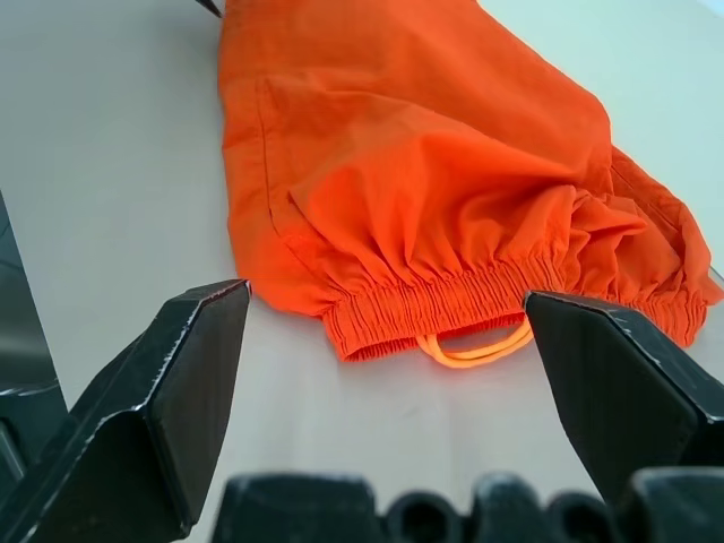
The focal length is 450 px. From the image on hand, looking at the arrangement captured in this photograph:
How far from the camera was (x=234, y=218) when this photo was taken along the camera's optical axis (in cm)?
23.3

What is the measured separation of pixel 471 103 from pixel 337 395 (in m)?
0.185

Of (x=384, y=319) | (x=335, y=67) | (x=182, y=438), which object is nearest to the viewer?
(x=182, y=438)

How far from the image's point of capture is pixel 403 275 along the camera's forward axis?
0.668 feet

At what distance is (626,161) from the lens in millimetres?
278

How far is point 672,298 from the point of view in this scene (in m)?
0.231

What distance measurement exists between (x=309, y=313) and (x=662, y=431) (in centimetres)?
16.2

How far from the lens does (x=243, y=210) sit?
0.234 metres

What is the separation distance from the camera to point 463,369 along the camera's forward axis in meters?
0.223

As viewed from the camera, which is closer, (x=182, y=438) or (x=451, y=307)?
(x=182, y=438)

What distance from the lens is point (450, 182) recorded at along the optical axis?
0.222m

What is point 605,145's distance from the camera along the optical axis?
0.875ft

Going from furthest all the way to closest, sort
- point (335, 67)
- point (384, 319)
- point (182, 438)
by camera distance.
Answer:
point (335, 67), point (384, 319), point (182, 438)

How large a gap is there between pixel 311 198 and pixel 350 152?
3.0cm

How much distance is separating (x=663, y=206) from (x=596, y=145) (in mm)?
53

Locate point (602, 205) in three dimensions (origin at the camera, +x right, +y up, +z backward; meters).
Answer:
(0.134, 0.036, -0.240)

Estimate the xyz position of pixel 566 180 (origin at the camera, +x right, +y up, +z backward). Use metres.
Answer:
(0.113, 0.049, -0.237)

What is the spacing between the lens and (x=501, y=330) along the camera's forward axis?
0.224m

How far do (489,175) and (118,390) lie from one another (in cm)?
20.4

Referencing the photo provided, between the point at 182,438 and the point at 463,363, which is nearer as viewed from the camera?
the point at 182,438

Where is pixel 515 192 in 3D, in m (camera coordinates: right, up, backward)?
(0.084, 0.041, -0.233)

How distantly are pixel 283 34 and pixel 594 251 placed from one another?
9.16 inches

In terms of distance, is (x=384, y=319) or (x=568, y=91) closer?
(x=384, y=319)
